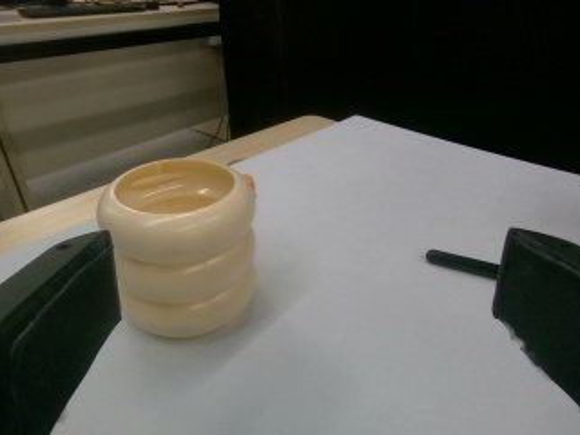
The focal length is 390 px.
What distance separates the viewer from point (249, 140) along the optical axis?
2.075 feet

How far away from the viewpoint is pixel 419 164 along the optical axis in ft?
1.743

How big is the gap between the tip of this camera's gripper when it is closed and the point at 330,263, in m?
0.239

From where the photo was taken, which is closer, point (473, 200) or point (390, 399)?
point (390, 399)

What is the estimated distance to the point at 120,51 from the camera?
4.635ft

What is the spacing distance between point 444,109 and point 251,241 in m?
0.914

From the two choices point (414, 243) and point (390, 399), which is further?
point (414, 243)

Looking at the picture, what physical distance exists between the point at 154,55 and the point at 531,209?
149.3 centimetres

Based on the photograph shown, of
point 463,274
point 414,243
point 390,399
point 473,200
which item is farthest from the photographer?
point 473,200

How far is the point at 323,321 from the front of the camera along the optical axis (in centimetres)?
29.1

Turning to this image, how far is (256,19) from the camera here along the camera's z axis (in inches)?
52.75

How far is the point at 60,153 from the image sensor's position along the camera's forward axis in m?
1.381

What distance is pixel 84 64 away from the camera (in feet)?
4.358

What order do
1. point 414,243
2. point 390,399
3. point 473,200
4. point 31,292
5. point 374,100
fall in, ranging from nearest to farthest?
1. point 31,292
2. point 390,399
3. point 414,243
4. point 473,200
5. point 374,100

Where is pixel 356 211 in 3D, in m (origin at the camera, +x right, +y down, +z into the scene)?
(0.070, -0.007, 0.424)

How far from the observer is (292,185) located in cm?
46.9

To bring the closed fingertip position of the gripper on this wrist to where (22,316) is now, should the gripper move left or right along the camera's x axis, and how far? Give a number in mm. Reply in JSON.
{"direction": "left", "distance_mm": 44}

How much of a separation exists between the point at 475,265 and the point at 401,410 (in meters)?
0.158

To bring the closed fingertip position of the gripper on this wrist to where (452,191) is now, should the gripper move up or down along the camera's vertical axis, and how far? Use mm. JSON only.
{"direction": "up", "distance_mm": 38}

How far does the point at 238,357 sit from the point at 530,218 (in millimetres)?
342

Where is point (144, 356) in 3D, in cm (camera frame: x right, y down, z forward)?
(-9.8, 9.3, 25.7)

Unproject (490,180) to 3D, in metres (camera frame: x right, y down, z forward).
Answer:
(0.245, -0.046, 0.496)

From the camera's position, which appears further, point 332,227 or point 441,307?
point 332,227

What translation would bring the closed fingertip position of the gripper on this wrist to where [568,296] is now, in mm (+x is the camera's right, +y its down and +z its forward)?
(49, 7, -38)

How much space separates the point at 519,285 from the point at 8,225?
19.01 inches

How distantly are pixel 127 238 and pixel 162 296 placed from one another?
0.044 m

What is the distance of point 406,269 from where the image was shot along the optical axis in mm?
346
